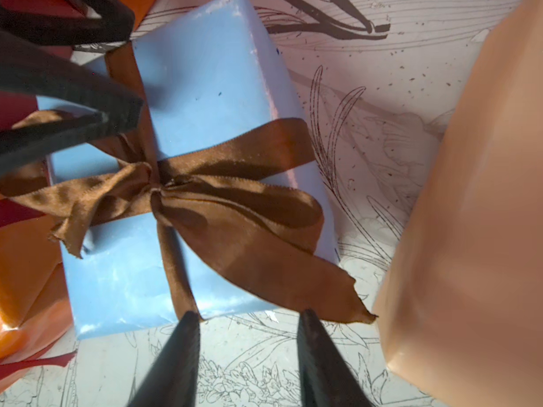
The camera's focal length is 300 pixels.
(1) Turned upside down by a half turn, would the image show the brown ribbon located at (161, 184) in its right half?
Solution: yes
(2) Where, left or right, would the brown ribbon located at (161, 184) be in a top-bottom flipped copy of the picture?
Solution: left
